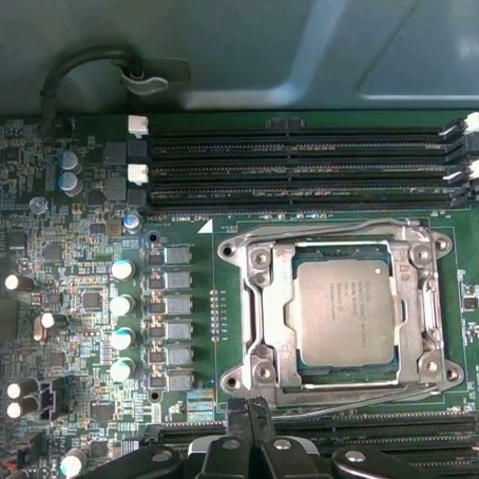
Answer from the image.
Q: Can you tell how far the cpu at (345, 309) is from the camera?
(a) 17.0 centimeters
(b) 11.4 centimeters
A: (a)
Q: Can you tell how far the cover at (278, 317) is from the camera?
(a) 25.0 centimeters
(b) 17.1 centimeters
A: (b)
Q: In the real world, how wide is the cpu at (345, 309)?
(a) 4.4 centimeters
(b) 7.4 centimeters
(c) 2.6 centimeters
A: (a)
